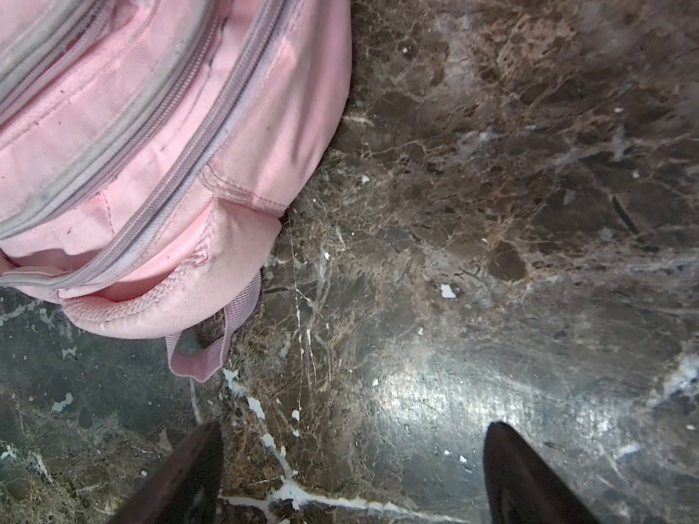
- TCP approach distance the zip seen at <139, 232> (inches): 4
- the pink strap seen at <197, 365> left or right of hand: left
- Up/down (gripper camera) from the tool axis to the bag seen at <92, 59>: up
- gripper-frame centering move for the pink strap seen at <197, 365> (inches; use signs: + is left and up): [4, -3]
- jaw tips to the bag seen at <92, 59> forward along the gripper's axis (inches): 4
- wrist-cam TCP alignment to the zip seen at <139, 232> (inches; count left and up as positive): [4, 0]
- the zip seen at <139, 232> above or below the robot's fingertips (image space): above
